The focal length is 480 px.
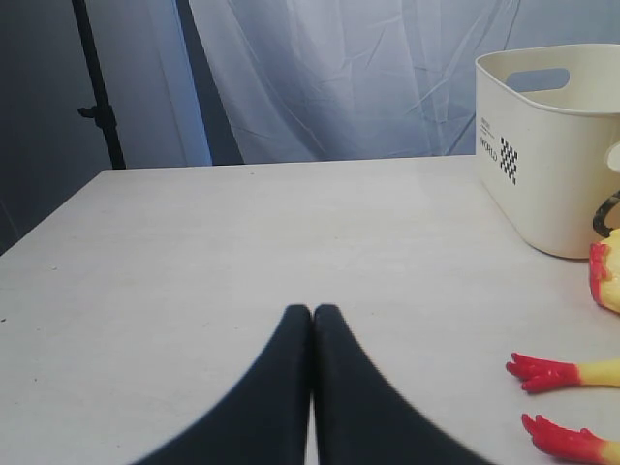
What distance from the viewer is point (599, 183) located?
0.398 meters

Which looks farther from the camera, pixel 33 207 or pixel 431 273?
pixel 33 207

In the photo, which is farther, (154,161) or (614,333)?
(154,161)

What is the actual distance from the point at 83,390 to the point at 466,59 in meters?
0.726

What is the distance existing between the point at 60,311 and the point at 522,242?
45.9 cm

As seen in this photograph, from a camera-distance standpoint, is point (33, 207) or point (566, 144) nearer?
point (566, 144)

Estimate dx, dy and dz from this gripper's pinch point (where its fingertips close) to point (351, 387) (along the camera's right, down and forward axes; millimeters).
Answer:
(5, -3, -40)

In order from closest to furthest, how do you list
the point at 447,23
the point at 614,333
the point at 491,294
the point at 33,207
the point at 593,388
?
the point at 593,388, the point at 614,333, the point at 491,294, the point at 447,23, the point at 33,207

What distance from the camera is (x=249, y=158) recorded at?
106.1cm

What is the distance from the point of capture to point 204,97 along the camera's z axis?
1103 mm

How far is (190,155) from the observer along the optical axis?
1208 mm

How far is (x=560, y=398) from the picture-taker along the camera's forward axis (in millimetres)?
324

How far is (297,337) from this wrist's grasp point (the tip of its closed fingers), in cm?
2.4

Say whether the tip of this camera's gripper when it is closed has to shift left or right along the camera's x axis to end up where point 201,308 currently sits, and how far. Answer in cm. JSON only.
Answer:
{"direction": "left", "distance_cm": 10.1}

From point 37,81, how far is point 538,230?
109.5cm

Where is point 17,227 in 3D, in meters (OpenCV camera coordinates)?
(-0.829, 0.046, 1.376)

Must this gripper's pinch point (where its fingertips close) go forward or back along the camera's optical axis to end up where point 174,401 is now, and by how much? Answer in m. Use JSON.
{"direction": "forward", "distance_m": 0.235}

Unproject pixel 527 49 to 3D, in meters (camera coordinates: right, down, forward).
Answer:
(0.263, -0.194, 0.579)

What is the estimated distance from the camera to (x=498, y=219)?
0.528m

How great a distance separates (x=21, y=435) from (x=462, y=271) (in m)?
0.380

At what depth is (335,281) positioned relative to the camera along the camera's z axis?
1.506ft

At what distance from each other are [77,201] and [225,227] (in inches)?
9.89

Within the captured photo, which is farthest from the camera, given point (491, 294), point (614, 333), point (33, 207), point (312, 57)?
point (33, 207)

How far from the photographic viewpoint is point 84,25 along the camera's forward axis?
30.69 inches

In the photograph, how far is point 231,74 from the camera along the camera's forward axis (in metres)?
0.967

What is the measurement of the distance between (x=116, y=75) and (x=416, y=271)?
931mm

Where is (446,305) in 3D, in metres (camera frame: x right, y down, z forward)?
(0.119, 0.082, 0.415)
